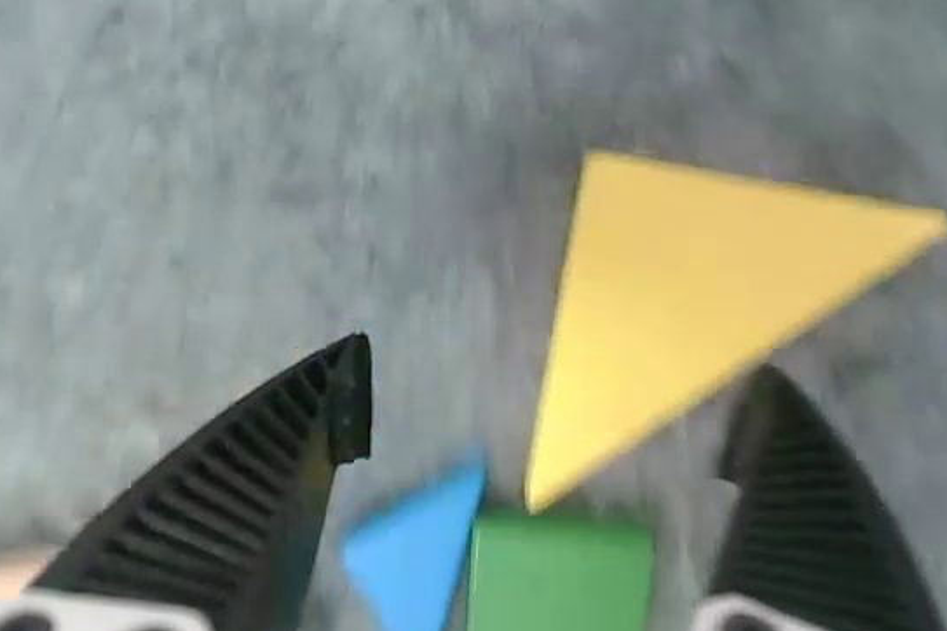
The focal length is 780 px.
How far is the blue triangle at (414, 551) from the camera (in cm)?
16.0
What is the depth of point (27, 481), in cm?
17.1
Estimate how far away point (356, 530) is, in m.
0.165
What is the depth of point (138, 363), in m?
0.168
